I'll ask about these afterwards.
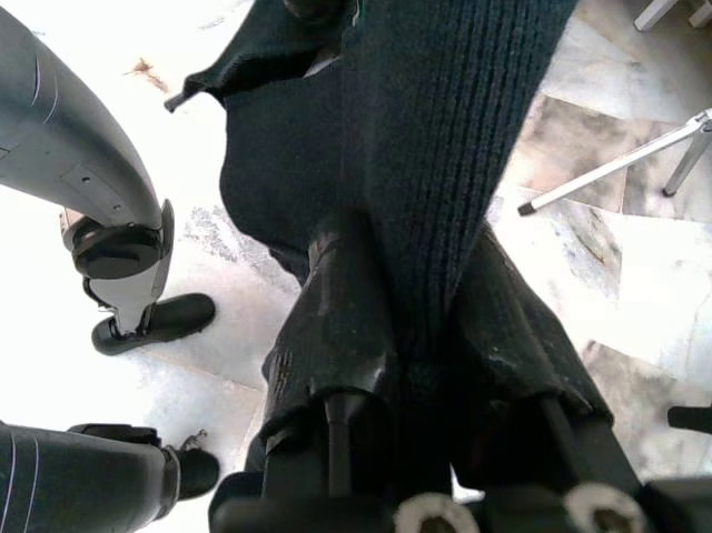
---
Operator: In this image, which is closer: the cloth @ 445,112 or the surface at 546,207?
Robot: The cloth @ 445,112.
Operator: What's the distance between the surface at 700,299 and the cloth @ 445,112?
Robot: About 1252mm.
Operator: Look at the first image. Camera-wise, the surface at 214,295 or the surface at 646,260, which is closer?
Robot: The surface at 214,295.
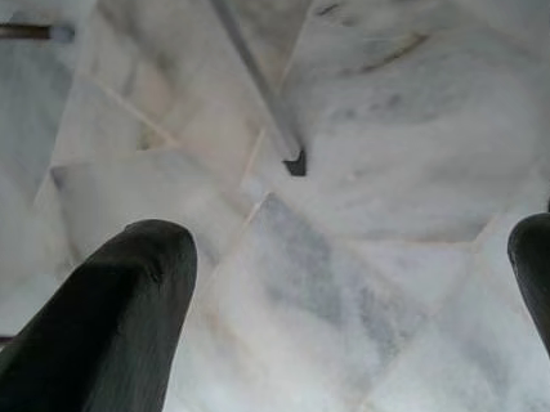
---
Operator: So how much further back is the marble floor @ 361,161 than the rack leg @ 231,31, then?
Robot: About 154mm.
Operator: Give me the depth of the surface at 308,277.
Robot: About 681mm.
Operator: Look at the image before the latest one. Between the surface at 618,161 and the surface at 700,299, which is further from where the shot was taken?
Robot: The surface at 700,299.
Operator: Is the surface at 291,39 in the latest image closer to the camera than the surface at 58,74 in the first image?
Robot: No.
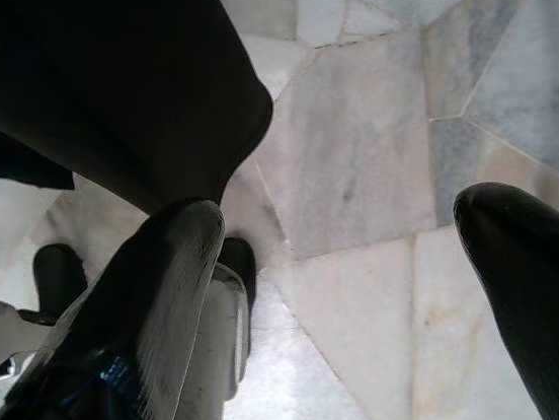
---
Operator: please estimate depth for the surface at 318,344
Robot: About 628mm.
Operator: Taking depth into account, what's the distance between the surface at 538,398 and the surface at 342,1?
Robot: About 664mm.
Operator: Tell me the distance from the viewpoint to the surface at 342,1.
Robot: About 630mm.
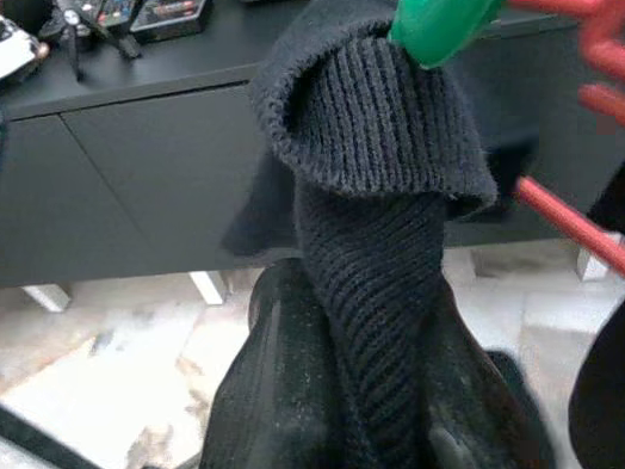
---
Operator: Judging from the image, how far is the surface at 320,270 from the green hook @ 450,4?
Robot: About 38mm.
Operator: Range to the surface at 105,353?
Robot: About 1004mm.
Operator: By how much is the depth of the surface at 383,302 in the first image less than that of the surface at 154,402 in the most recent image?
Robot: 840mm.
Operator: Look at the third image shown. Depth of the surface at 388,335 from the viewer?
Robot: About 633mm.
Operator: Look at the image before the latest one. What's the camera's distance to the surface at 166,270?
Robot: About 70mm.
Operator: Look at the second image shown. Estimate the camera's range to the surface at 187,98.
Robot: About 721mm.
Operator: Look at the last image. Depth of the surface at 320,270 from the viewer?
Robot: About 68mm.
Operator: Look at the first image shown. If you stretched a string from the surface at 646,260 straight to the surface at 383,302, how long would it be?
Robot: About 1181mm.
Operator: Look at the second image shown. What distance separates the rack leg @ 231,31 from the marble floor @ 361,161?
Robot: About 236mm.
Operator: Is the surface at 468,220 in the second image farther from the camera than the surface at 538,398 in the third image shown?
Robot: Yes.
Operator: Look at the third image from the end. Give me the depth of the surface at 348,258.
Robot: About 655mm.
